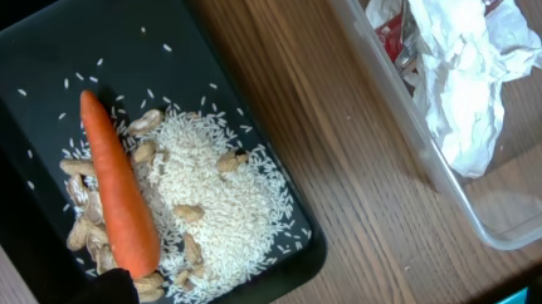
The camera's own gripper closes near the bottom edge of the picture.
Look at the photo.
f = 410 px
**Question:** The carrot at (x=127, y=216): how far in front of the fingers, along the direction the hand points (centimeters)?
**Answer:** approx. 15.8 cm

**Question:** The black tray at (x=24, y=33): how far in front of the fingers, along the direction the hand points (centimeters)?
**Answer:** approx. 22.5 cm

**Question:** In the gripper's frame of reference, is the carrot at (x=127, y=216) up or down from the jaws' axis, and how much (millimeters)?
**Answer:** down: 93 mm

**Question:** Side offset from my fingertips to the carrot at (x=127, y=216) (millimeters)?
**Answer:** left: 140 mm

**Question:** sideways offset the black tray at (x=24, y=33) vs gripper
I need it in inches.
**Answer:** left: 8.7 in

